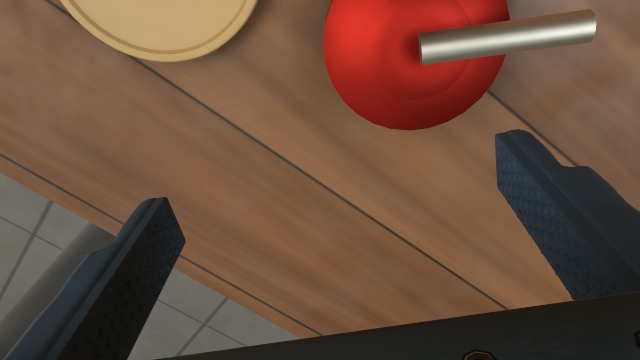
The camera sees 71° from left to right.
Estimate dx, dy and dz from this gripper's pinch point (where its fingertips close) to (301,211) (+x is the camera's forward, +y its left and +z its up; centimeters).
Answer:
(18.0, 1.7, -2.0)

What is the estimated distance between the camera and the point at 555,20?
211mm

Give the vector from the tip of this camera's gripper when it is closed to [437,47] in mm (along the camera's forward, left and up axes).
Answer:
(66, -55, 69)

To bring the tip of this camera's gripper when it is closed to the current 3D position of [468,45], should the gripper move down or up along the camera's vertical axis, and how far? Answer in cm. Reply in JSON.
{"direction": "up", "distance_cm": 7.0}

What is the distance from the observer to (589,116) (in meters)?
0.293

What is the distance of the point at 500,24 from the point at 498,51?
1.3 centimetres

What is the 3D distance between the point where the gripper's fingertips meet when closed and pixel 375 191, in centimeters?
17.5

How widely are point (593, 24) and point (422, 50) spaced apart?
79 mm

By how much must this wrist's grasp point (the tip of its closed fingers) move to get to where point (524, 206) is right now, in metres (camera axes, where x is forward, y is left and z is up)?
(-0.030, -0.053, -0.003)

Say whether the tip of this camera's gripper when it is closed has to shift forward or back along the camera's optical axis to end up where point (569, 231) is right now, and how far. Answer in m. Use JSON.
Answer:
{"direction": "back", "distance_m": 0.057}

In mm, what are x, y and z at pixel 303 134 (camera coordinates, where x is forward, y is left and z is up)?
(304, 11, 31)

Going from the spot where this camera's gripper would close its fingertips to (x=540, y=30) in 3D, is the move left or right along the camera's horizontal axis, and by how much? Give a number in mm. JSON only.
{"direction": "right", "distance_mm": 102}

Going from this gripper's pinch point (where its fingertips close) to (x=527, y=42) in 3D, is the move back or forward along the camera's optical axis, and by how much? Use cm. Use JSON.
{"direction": "forward", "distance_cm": 6.2}

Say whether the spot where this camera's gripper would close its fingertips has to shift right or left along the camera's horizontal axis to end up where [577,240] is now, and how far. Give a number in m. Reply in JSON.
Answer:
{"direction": "right", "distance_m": 0.051}

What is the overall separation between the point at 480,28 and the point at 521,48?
0.022 meters

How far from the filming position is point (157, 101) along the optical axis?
0.971ft

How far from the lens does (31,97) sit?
29.7cm

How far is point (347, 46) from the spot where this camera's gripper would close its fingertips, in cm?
11.3

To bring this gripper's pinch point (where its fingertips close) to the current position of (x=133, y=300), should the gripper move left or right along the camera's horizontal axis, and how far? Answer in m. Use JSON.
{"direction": "left", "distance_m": 0.055}

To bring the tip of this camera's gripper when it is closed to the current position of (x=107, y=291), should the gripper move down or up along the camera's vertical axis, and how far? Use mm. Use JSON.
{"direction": "down", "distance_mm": 25}
